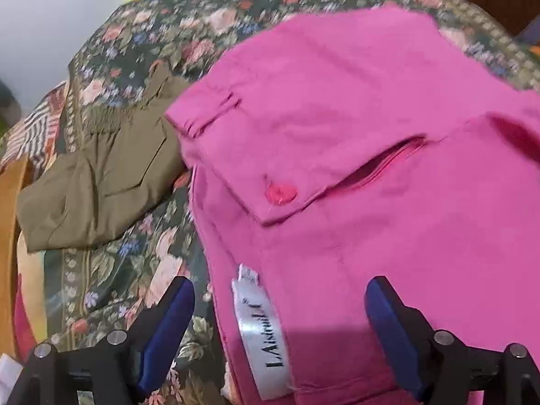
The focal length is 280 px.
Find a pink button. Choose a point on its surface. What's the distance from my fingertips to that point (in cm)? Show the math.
Where the fingertips would meet: at (280, 280), depth ~ 13.1 cm
Pink button: at (280, 194), depth ~ 15.8 cm
Ahead = object depth - fingertip depth = 15.8 - 13.1 = 2.7 cm
Right of the fingertips ~ 0.0 cm
Down from the fingertips ~ -4.2 cm
Total distance = sqrt(ahead**2 + right**2 + down**2) = sqrt(2.7**2 + 0.0**2 + (-4.2)**2) = 5.0 cm
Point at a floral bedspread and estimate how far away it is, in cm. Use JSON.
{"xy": [96, 292], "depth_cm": 24.2}
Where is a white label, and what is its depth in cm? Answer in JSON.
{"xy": [262, 337], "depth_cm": 10.7}
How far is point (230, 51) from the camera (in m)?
0.230
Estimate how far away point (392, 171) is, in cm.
16.1
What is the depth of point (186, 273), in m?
0.157
